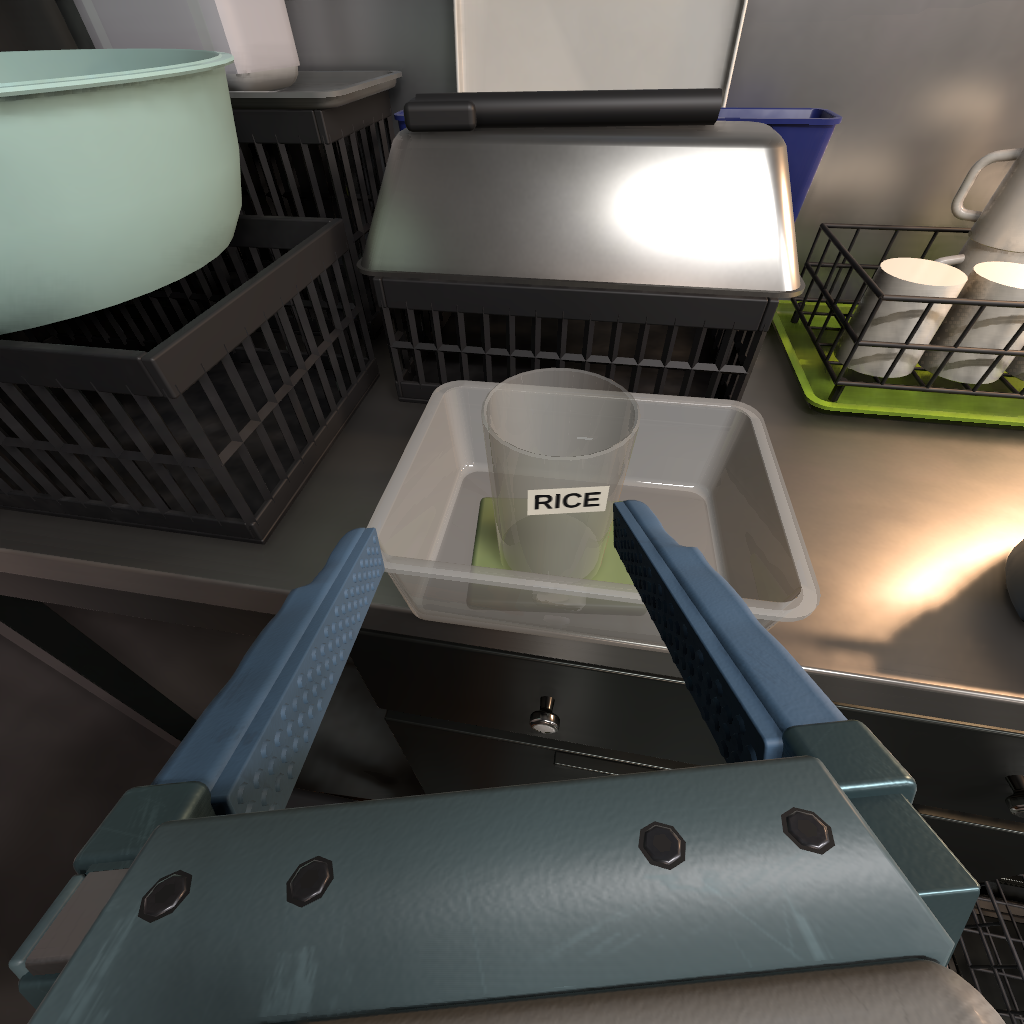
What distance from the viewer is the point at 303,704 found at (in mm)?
100

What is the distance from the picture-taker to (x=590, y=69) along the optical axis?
551 millimetres

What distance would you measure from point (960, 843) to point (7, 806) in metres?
1.201

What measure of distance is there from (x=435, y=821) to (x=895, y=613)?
41.3cm

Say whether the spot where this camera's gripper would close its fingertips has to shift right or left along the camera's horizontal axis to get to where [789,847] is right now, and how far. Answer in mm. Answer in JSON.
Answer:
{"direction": "right", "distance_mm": 33}

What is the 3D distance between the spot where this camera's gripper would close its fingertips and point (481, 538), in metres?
0.217

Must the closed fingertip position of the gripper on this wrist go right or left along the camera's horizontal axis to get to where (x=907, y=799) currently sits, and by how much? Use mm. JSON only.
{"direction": "right", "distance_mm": 58}

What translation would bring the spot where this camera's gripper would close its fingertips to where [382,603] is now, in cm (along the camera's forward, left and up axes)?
(19.4, 9.2, -6.0)

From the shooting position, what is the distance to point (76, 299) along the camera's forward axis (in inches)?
12.19

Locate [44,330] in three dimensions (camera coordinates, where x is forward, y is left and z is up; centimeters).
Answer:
(64.3, 62.4, 24.2)

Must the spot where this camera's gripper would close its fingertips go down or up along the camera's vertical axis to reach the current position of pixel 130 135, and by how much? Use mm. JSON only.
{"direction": "up", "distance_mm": 229}

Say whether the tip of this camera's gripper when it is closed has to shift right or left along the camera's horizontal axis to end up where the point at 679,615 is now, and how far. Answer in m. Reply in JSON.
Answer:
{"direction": "right", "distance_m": 0.042}

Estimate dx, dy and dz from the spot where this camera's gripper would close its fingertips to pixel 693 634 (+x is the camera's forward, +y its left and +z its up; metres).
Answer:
(-0.069, -0.042, -0.017)

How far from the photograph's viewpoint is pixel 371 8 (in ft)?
1.866

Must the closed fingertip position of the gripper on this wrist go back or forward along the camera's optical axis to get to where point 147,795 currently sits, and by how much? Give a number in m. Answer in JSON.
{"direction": "back", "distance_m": 0.097}

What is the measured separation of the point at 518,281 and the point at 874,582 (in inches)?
15.02

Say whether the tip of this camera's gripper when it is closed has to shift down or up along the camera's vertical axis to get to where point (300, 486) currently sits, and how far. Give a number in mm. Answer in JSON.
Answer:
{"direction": "up", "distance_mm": 32}

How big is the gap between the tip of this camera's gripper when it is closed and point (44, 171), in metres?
0.324

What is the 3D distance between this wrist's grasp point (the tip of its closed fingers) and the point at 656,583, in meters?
0.063

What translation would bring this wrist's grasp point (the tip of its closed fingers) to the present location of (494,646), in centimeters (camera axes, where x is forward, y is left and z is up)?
(20.5, 0.8, -9.6)
